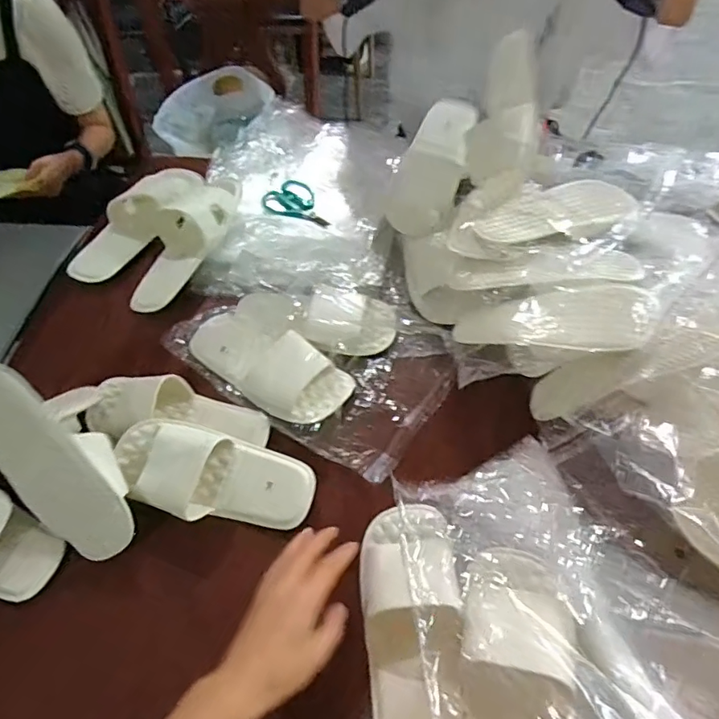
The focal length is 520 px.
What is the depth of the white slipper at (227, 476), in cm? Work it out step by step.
Opposite edges: (115, 447), (308, 512)
Real span across the view ≈ 22.9 cm
Apparent span = √((308 - 115)² + (512 - 447)²) = 204 px
Depth = focal length × real span / apparent span = 520 × 22.9 / 204 = 58.4 cm
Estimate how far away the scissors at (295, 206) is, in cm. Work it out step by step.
Opposite edges: (262, 205), (329, 222)
Real span across the view ≈ 11.8 cm
Apparent span = √((329 - 262)² + (222 - 205)²) = 69 px
Depth = focal length × real span / apparent span = 520 × 11.8 / 69 = 88.9 cm
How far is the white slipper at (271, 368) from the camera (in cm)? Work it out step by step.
Opposite edges: (211, 317), (334, 413)
Real span across the view ≈ 20.3 cm
Apparent span = √((334 - 211)² + (413 - 317)²) = 156 px
Depth = focal length × real span / apparent span = 520 × 20.3 / 156 = 67.7 cm
